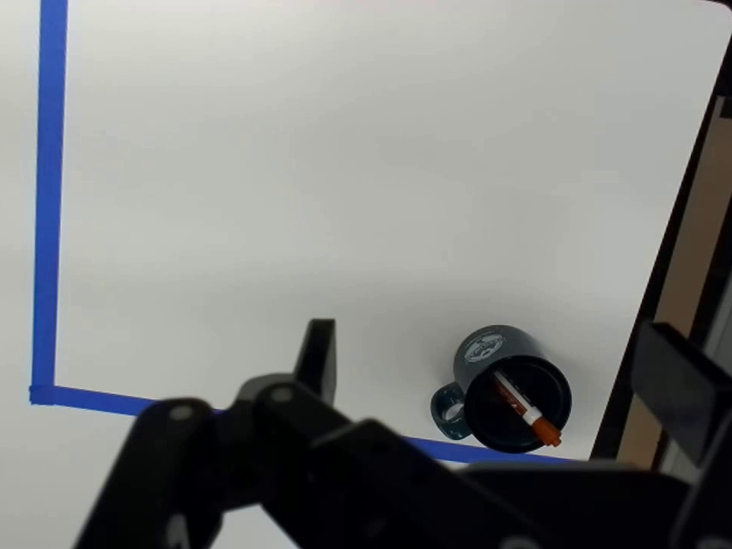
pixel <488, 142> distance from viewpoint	542 millimeters
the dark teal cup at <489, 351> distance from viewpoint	542 millimeters
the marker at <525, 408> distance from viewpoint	534 millimeters
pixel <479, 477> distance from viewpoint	94 millimeters
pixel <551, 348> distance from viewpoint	607 millimeters
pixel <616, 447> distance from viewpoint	1588 millimeters
